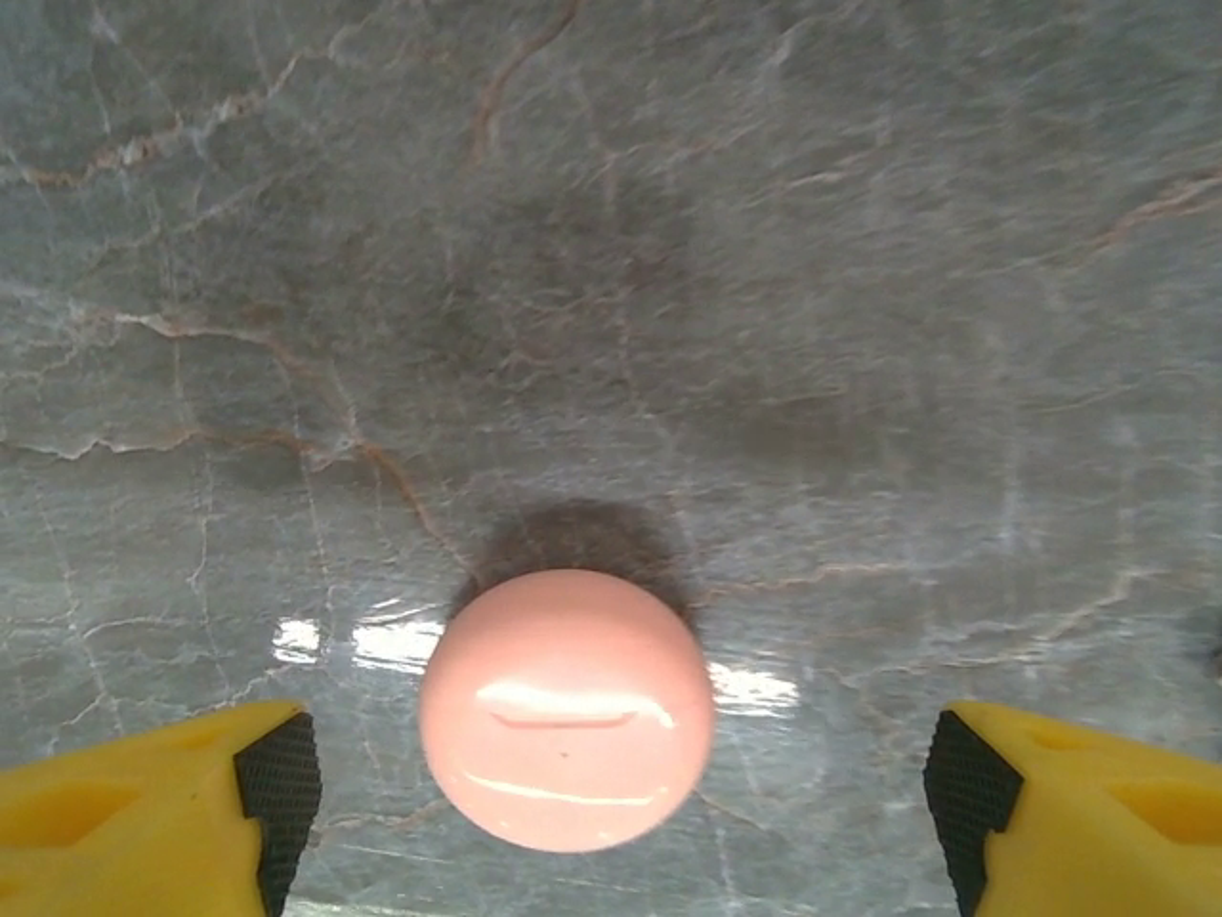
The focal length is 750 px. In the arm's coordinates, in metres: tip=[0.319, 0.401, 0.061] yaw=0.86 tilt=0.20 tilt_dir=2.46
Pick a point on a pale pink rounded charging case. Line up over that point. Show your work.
Pale pink rounded charging case: at (566, 692)
Where the gripper would land: (622, 639)
Error right in the picture ≈ -0.008 m
Error up in the picture ≈ -0.009 m
Picture right, in the arm's axes = (cos(yaw), sin(yaw)) = (cos(0.86), sin(0.86)) = (0.652, 0.758)
Picture up, in the arm's axes = (-sin(yaw), cos(yaw)) = (-0.758, 0.652)
Move = error right × picture right + error up × picture up = -0.008 × (0.652, 0.758) + (-0.009) × (-0.758, 0.652) = (0.002, -0.012) m
Target = tip + move = (0.319, 0.401) + (0.002, -0.012) = (0.321, 0.389) m
Distance to move = √(0.002² + (-0.012)²) = 0.012 m
Lined up before the move (within 0.02 m)? 0.012 < 0.02, so yes
